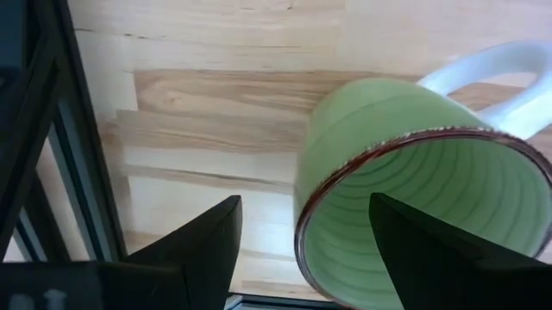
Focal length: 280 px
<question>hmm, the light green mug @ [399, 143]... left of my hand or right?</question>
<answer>right</answer>
